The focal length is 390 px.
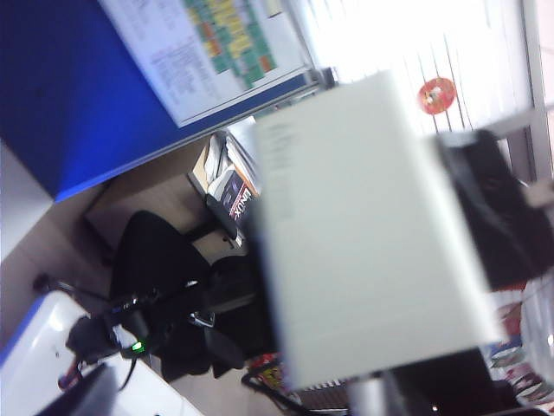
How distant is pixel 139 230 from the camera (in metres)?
1.364

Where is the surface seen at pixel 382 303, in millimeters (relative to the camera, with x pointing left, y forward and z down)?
(-20, 79, 19)

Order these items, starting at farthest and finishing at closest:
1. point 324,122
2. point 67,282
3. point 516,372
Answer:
point 516,372 > point 67,282 > point 324,122

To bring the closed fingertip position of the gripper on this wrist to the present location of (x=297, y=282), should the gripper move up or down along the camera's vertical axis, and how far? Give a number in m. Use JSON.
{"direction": "up", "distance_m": 0.022}

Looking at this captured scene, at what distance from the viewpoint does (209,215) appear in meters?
1.589

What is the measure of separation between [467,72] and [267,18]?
155.0 centimetres

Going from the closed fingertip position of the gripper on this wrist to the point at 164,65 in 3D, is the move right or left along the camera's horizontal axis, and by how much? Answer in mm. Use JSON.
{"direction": "left", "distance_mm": 144}

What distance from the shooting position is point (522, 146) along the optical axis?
1.913 metres

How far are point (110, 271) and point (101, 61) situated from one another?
141.2 cm

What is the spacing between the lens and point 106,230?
5.460 ft

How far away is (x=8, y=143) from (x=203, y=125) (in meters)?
0.291

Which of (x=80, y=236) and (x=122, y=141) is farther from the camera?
(x=80, y=236)

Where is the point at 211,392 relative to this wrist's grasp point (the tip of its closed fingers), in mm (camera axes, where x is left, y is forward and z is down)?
(393, 2084, 971)

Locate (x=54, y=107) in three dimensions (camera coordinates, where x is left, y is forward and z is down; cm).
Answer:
(31.5, 54.1, -14.0)

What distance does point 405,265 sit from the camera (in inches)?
3.20

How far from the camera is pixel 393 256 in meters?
0.083

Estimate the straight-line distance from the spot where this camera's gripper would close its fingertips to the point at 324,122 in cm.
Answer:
6.7

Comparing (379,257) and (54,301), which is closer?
(379,257)

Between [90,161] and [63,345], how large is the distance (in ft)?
0.851

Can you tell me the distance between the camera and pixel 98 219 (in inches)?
64.49

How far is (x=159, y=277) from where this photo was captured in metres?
1.341

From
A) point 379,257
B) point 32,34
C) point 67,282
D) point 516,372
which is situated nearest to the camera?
point 379,257

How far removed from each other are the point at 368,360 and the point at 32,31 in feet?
1.929

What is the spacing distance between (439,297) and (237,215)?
1.584 metres

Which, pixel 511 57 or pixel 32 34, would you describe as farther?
pixel 511 57

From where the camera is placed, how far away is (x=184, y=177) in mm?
1501

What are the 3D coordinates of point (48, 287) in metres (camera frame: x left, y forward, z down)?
(0.840, 1.410, 0.279)
